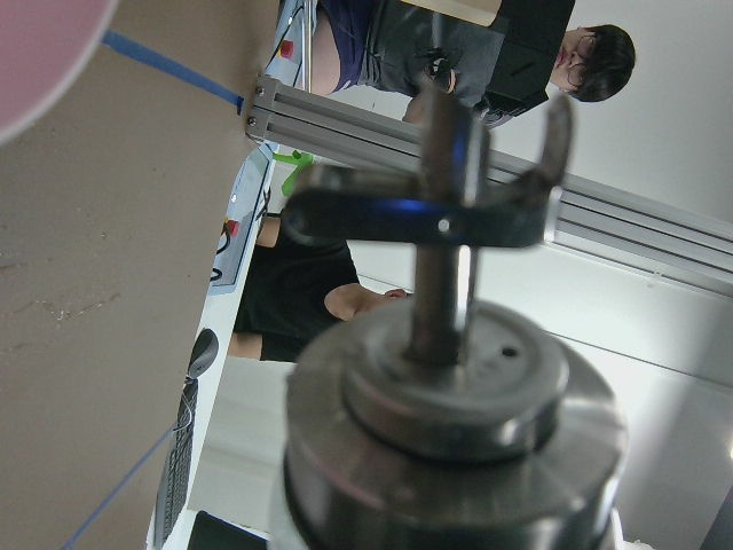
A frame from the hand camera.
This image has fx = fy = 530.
**Tell me whether the surface at (x=143, y=387) is closer to the camera than the spout cap seen at (x=447, y=391).**
no

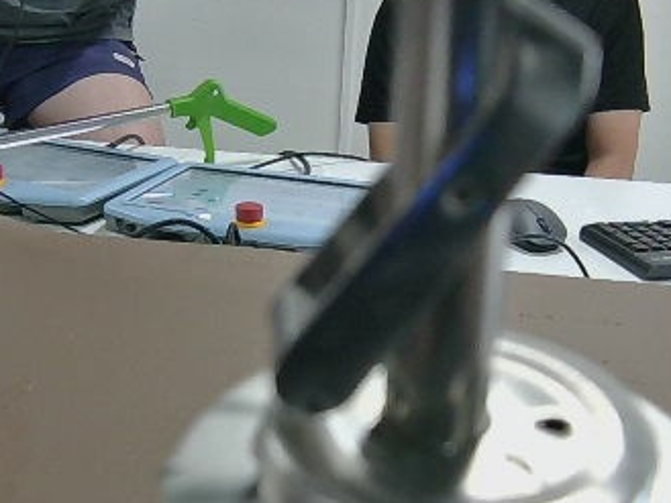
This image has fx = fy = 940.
**Tell me whether the surface at (x=537, y=410) is closer to the camera than the surface at (x=417, y=102).**
no

